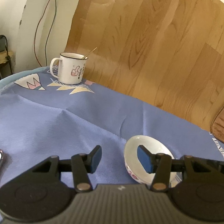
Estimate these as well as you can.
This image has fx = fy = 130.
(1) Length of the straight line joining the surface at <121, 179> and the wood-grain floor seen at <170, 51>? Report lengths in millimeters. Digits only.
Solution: 436
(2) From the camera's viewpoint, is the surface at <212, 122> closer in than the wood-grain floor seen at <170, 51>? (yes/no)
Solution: No
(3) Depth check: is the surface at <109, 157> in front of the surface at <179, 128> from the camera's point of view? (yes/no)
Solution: Yes
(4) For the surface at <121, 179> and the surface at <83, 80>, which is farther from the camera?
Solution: surface at <83, 80>
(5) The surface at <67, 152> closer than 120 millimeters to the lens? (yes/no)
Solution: No
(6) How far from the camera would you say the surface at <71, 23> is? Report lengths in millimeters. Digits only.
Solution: 406
